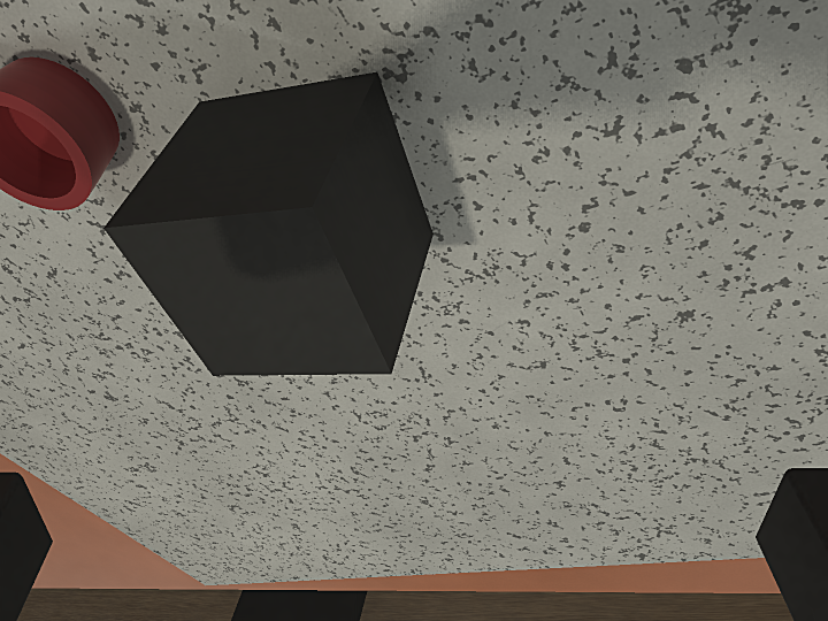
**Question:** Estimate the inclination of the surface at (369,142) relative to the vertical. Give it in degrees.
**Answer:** about 0°

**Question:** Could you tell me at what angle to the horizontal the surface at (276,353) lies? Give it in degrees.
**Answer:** about 0°

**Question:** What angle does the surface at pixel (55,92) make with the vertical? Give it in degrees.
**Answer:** about 6°

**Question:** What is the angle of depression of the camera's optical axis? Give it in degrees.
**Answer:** about 41°

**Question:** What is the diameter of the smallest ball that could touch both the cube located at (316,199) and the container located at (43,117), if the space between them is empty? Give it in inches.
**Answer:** about 0.9 inches

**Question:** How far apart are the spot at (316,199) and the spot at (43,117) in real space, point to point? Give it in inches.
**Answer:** about 2.9 inches

